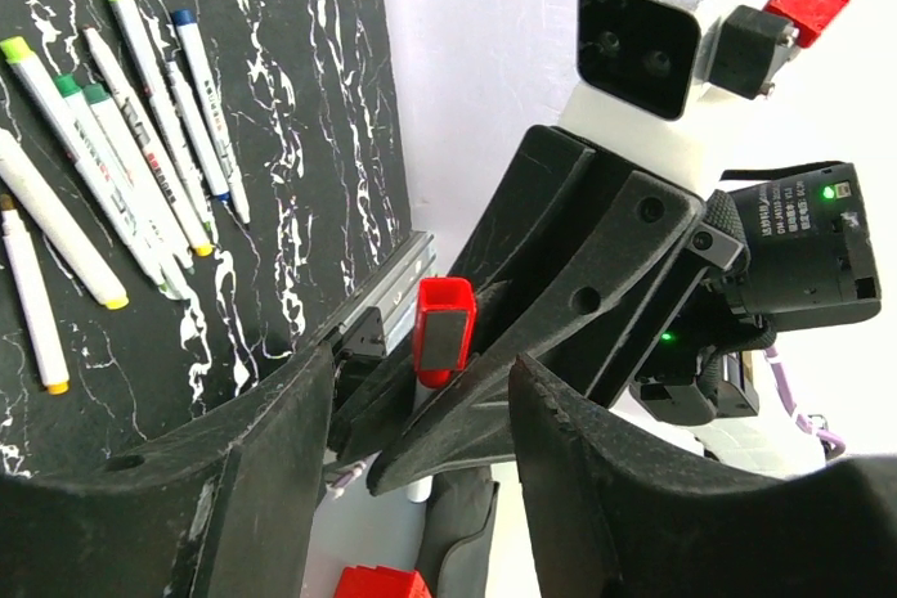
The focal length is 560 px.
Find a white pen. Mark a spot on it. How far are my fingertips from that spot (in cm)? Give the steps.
Where the fingertips would meet: pixel (417, 365), depth ≈ 14.9 cm
White pen: pixel (122, 90), depth ≈ 27.1 cm
Ahead = object depth - fingertip depth = 27.1 - 14.9 = 12.2 cm
Right of the fingertips ≈ -14.6 cm
Down from the fingertips ≈ -11.9 cm
Distance = sqrt(ahead^2 + right^2 + down^2) = sqrt(12.2^2 + (-14.6)^2 + (-11.9)^2) = 22.4 cm
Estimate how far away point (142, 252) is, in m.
0.29
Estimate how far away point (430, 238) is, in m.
0.72
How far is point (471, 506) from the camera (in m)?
0.78
